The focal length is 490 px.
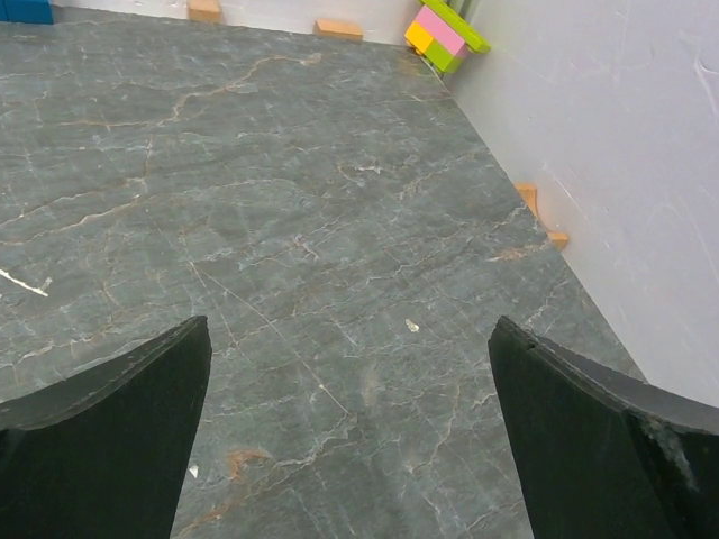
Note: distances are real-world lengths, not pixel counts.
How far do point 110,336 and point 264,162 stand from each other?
0.567 ft

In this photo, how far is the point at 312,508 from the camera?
213mm

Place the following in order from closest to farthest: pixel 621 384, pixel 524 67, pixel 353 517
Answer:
pixel 621 384 → pixel 353 517 → pixel 524 67

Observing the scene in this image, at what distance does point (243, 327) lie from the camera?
0.26m

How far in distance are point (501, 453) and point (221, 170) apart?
0.836 ft

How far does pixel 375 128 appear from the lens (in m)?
0.43

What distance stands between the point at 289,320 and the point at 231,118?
7.75 inches

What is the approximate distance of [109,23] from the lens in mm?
435

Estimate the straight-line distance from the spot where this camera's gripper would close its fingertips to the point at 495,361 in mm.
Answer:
45

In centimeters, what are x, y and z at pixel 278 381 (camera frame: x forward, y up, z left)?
(24.8, -5.7, 4.2)

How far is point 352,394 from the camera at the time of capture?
0.25m

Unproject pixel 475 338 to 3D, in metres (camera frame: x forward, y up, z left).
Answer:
(0.299, -0.043, -0.071)

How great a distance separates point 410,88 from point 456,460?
0.38 meters

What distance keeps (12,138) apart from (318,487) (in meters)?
0.29

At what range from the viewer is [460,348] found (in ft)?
0.95

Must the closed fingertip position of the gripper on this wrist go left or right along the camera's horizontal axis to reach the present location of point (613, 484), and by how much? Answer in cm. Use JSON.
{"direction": "right", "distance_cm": 4.4}

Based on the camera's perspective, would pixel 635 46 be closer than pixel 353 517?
No

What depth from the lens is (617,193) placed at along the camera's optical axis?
380 mm

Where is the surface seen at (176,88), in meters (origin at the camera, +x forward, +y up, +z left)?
(0.394, 0.148, 0.149)

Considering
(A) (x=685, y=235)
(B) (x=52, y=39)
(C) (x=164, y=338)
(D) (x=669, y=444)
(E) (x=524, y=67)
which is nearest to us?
(D) (x=669, y=444)

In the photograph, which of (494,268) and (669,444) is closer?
(669,444)

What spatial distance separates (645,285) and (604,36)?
0.649ft

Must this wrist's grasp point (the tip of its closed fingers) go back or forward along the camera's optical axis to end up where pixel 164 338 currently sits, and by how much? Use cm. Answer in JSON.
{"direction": "back", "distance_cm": 3.0}

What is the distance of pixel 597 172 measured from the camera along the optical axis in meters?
0.40

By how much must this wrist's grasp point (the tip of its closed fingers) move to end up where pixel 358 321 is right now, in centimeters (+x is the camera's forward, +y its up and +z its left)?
(13.6, -1.3, -0.3)

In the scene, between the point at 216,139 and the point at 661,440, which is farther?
the point at 216,139

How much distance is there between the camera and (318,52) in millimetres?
495
